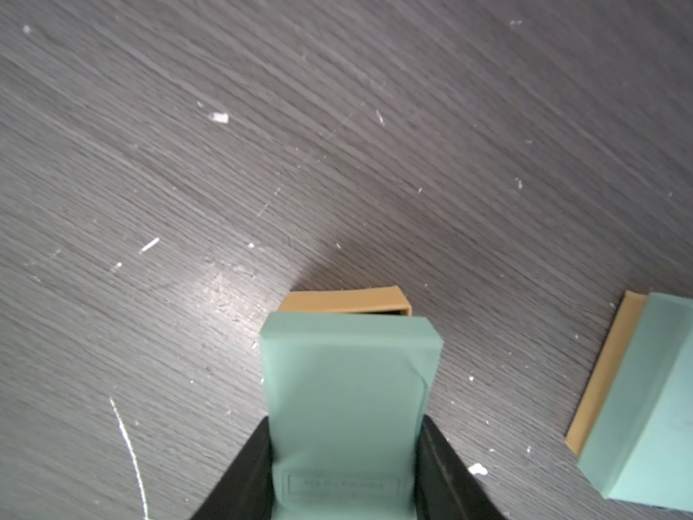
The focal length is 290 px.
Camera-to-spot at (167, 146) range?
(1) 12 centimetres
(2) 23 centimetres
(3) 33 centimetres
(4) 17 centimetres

1

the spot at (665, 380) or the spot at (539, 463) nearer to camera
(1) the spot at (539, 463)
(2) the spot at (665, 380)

2

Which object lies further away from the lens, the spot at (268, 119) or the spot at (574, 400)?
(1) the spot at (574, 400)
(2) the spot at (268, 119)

1

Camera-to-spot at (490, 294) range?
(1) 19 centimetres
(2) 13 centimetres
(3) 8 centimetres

2

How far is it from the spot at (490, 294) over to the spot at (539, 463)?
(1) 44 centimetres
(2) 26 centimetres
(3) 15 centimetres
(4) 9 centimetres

4

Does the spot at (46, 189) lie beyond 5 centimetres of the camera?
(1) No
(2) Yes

2

